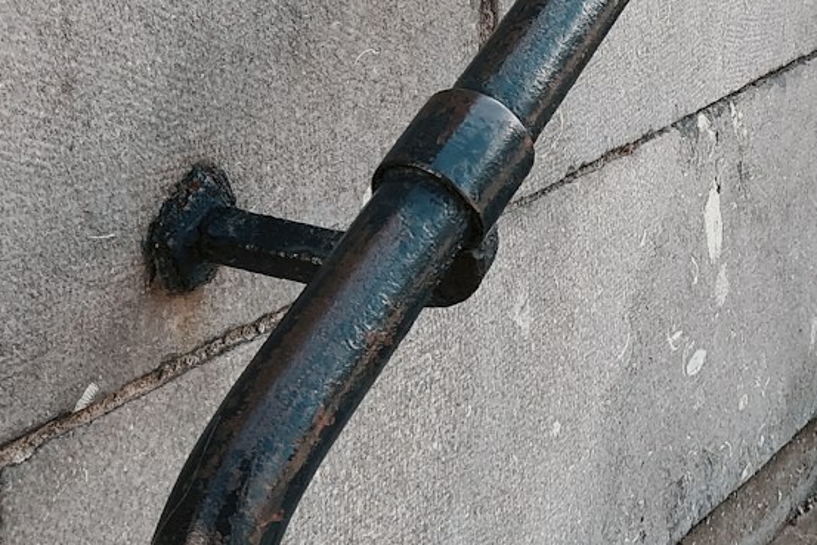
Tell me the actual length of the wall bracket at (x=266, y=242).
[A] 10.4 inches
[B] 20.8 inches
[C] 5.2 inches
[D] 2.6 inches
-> [C] 5.2 inches
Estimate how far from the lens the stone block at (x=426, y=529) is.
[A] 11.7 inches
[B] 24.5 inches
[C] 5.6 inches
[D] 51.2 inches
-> [D] 51.2 inches
